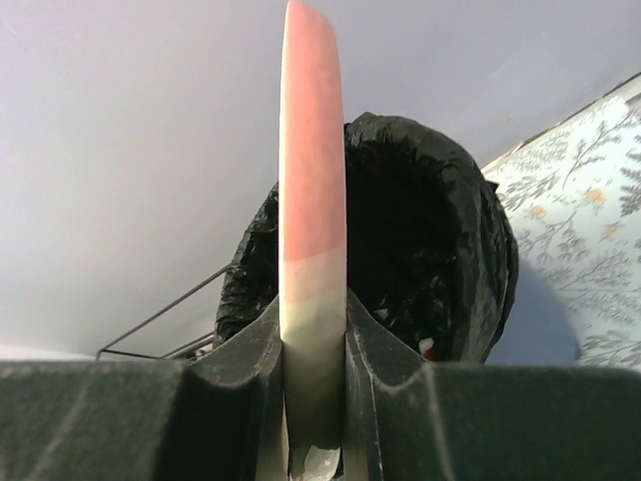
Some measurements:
> Camera-to-point at 88,337 range? Tell me briefly.
Estimated at 0.848 metres.
> How far is the point at 361,186 from me, looking through this camera? Tell me briefly.
It's roughly 0.340 metres from the lens.
> Let me know the depth of the point at 69,163. Tell me briefly.
It's 0.431 metres away.
